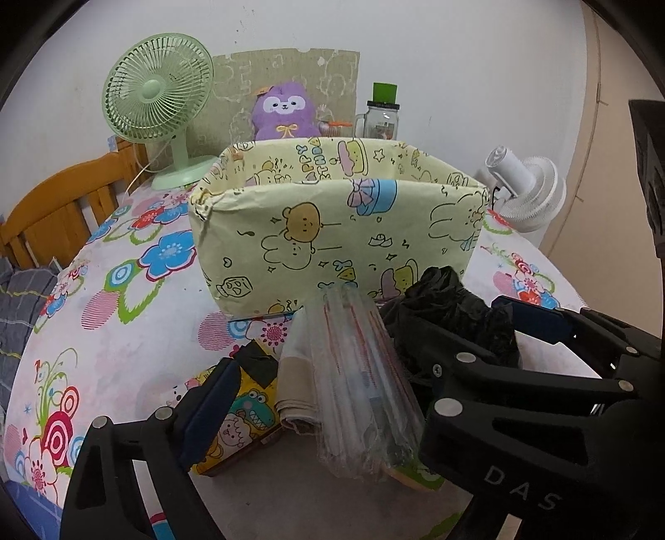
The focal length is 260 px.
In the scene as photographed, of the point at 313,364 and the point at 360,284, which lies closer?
the point at 313,364

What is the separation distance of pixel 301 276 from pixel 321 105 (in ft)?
1.889

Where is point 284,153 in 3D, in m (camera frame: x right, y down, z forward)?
(-0.051, -0.139, 0.229)

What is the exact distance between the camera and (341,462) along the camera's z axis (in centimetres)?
7.3

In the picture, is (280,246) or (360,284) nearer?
(280,246)

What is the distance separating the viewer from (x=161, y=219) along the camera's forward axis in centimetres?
30.5

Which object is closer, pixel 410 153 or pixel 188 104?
pixel 410 153

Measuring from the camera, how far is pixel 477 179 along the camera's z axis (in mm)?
744

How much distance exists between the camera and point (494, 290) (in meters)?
0.217

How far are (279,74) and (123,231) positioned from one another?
0.486 metres

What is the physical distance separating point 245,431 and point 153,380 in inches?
3.56

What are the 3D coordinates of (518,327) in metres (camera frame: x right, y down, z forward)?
(0.114, 0.023, 0.128)

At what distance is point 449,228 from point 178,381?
21.1 cm

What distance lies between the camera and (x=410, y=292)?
0.130m

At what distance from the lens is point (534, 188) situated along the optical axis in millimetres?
546

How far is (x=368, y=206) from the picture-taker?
134 mm

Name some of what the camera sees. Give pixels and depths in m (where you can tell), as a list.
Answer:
- green desk fan [156, 96]
- glass jar [382, 116]
- folded beige cloth [295, 386]: 0.101 m
- yellow cartoon-print pack [245, 411]: 0.109 m
- purple plush toy [285, 110]: 0.426 m
- pale yellow cartoon-print box [333, 233]: 0.139 m

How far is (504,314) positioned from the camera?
0.375 feet
